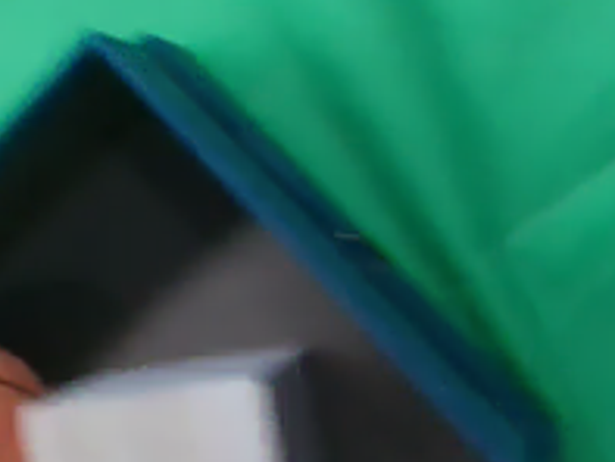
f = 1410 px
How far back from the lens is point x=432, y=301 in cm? 38
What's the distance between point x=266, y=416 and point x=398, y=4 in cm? 12
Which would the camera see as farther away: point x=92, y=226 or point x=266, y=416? point x=92, y=226
